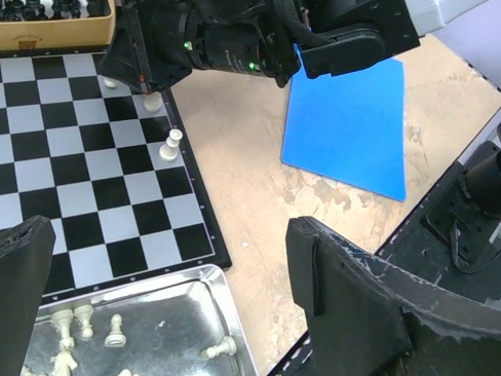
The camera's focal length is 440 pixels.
Q: Are my fingertips within 6 inches of the white pawn at (x=168, y=149)?
A: No
Q: teleop check: sideways distance from claw to the chessboard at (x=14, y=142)?
A: Probably 6.5 inches to the left.
Q: how far in front of the tool tip is the chessboard, along the approach
A: Around 8.1 inches forward.
